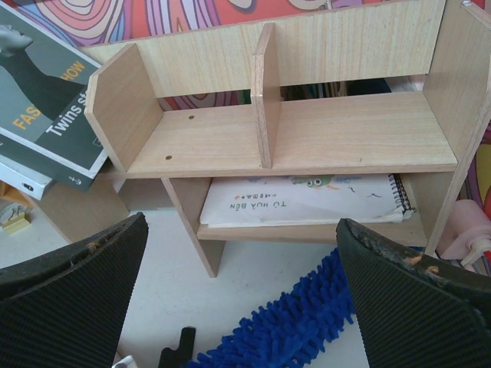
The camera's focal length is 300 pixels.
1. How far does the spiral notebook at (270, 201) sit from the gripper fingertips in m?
0.305m.
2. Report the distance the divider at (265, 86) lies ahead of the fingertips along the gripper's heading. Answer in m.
0.180m.
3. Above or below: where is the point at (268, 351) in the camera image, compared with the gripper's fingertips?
Below.
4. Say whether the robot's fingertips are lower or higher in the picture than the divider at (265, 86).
Lower.
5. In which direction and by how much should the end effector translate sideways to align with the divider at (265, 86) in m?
0.019m right.
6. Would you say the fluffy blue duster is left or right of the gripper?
Right.
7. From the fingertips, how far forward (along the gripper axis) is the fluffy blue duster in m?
0.010m.
